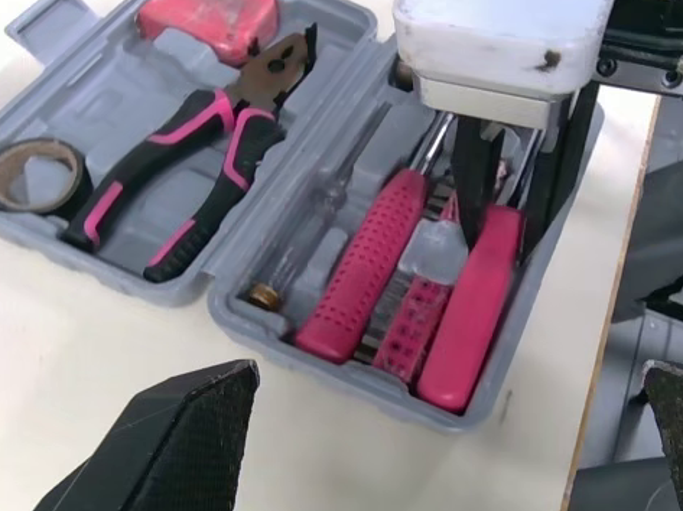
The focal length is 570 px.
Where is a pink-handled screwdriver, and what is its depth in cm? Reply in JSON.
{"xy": [331, 335], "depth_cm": 22.1}
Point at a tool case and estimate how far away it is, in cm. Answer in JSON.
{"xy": [109, 84], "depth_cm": 27.1}
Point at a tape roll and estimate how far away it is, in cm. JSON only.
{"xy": [6, 163], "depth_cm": 24.2}
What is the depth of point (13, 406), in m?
0.205
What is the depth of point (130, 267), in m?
0.231
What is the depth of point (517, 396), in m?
0.234
